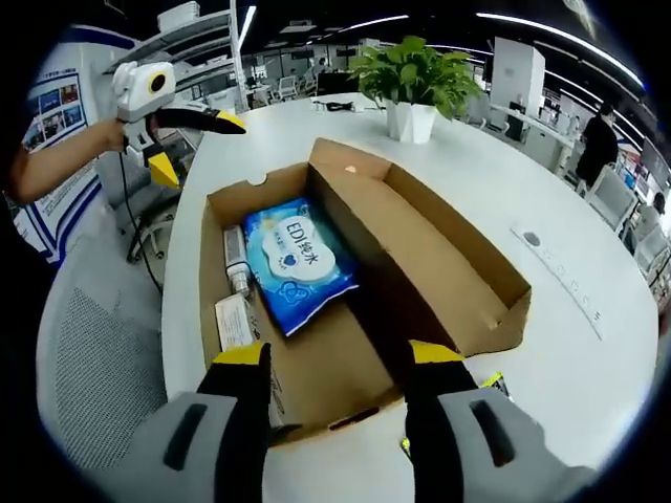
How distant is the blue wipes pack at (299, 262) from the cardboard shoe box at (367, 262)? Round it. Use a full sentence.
The distance separating the cardboard shoe box at (367, 262) and the blue wipes pack at (299, 262) is roughly 8cm.

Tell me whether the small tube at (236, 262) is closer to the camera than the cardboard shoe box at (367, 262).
Nope.

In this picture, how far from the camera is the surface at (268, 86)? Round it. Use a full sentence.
The camera sees the surface at (268, 86) at a depth of 423cm.

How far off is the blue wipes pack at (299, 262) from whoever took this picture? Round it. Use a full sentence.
The camera is separated from the blue wipes pack at (299, 262) by 25cm.

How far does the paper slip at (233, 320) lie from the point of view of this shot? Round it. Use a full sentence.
The camera is separated from the paper slip at (233, 320) by 16cm.

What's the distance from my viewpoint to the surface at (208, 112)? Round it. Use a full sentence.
The camera sees the surface at (208, 112) at a depth of 21cm.

